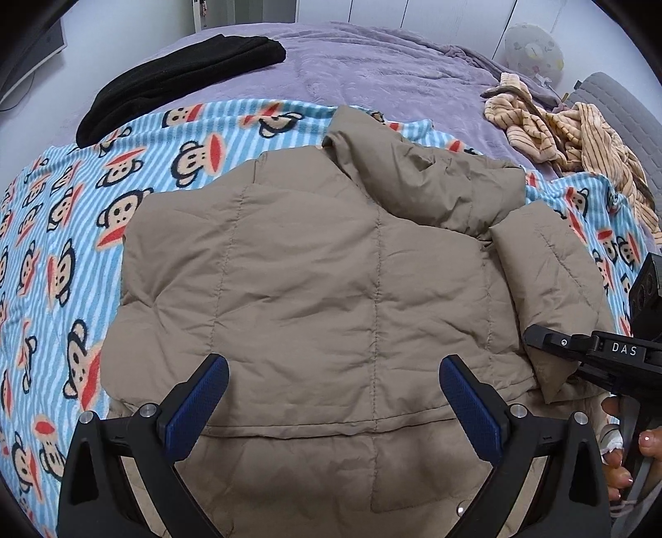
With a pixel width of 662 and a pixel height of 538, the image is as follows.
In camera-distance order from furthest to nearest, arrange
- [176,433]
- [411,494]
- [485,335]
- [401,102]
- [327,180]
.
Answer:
1. [401,102]
2. [327,180]
3. [485,335]
4. [411,494]
5. [176,433]

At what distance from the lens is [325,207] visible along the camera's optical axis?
0.177 metres

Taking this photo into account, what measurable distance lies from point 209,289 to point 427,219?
179mm

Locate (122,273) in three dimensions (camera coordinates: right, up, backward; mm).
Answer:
(-156, 7, -141)

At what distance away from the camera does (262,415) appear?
123mm

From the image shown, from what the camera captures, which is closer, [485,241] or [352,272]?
[352,272]

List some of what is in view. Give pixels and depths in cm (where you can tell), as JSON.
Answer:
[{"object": "purple bed", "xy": [372, 62]}, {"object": "grey headboard", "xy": [621, 99]}, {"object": "black garment", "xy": [178, 70]}, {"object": "blue striped monkey-print blanket", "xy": [62, 232]}, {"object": "tan puffer jacket", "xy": [310, 269], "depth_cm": 15.7}]

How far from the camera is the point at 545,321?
0.534 feet

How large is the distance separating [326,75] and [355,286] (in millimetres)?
455

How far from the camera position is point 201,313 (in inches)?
5.49

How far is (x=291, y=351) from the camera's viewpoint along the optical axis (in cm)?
13.9

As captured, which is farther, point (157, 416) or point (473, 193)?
point (473, 193)

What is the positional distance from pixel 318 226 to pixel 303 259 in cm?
2.7

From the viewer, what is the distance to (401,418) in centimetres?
13.7

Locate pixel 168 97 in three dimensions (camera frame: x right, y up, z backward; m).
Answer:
(-0.313, 0.351, -0.308)

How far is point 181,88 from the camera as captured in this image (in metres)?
0.313

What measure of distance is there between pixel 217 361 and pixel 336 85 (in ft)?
1.530

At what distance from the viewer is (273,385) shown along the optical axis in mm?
129
